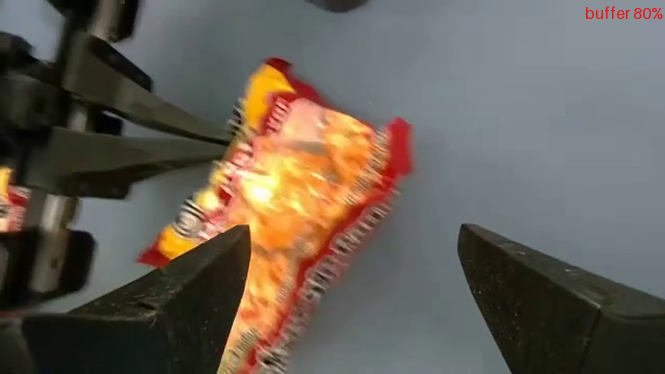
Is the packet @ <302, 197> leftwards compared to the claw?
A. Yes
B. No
A

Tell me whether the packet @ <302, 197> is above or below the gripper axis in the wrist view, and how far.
Up by 8 millimetres.

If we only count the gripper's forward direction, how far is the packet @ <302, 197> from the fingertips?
18 millimetres.

